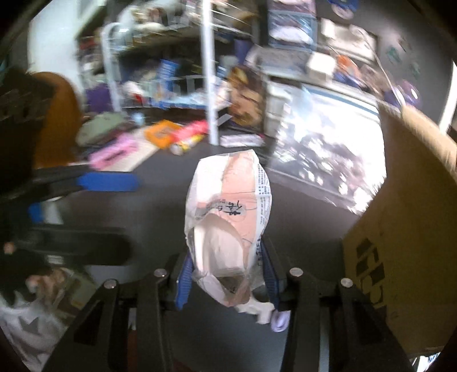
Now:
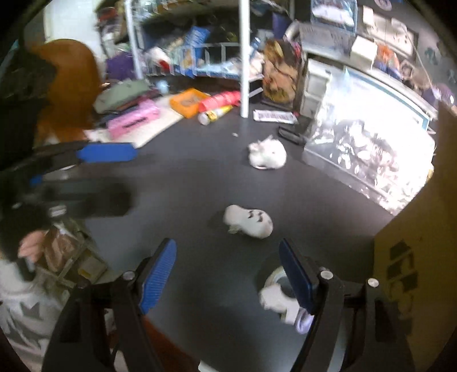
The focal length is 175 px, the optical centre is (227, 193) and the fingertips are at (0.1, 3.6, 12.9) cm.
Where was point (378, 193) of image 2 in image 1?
[344, 198]
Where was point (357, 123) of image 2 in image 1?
[317, 137]
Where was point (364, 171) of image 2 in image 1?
[328, 181]
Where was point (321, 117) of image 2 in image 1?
[282, 136]
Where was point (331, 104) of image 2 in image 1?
[290, 123]
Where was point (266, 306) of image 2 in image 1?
[241, 309]
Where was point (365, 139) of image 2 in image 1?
[326, 151]
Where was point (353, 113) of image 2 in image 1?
[313, 128]
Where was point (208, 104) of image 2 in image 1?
[181, 135]
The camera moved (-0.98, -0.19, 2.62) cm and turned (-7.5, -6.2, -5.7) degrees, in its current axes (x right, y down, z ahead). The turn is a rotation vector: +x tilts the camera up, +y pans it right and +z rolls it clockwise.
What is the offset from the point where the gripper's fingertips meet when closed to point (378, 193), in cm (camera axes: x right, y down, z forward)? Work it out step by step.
In image 1: (344, 198)
Lens distortion: too large to triangulate
Estimated depth ≈ 18.0 cm
Right of the camera ≈ 21.4 cm
Down from the camera ≈ 0.0 cm
From the fingertips = (right, down, depth) - fingertips = (21.4, 0.0, 18.0) - (0.1, 3.6, 12.9) = (21.3, -3.6, 5.1) cm
Between the fingers? no
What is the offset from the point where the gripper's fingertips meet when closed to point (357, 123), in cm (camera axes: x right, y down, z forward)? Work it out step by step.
In image 1: (317, 137)
Lens distortion: too large to triangulate
Estimated depth ≈ 18.7 cm
Right of the camera ≈ 18.8 cm
Down from the camera ≈ -10.1 cm
From the fingertips = (right, down, depth) - fingertips = (18.8, -10.1, 18.7) - (0.1, 3.6, 12.9) = (18.7, -13.7, 5.8) cm
Between the fingers? no
